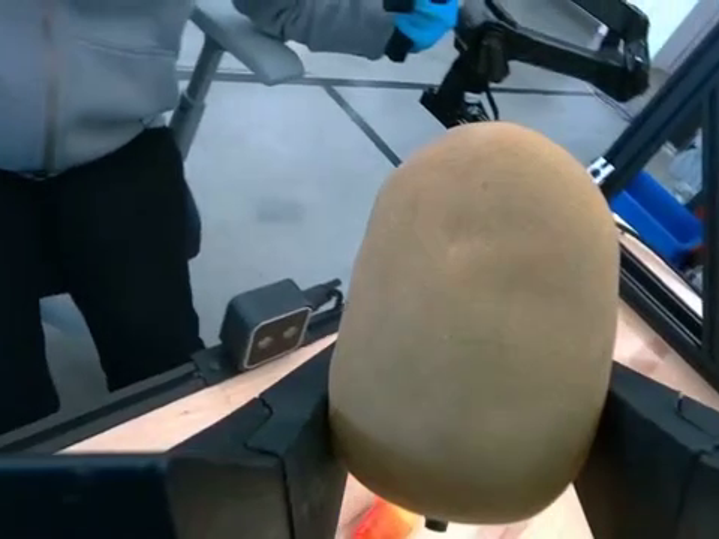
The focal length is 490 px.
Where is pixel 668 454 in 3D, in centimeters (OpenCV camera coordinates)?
(4.0, 2.4, 5.9)

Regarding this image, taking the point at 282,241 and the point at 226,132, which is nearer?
the point at 282,241

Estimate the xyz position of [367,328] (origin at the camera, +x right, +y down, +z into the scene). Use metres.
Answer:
(0.001, 0.009, 0.077)

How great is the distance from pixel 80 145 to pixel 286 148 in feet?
4.63

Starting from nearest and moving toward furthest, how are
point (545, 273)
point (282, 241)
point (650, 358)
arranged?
point (545, 273) < point (650, 358) < point (282, 241)

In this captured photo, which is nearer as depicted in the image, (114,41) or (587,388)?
(587,388)

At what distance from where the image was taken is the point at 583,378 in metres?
0.07

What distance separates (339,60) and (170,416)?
284.7cm

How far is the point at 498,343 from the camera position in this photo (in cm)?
7.1

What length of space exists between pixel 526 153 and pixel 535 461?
0.158ft

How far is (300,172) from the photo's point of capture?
6.243 feet

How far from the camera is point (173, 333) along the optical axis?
0.69 metres

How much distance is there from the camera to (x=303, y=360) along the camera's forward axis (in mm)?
336

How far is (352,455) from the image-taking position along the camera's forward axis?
7.9 centimetres

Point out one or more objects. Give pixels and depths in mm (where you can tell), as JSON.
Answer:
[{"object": "blue glove", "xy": [421, 18]}, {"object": "olive-brown oval fruit", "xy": [474, 313], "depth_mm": 71}]

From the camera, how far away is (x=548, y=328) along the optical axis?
0.07m

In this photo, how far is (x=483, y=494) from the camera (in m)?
0.07
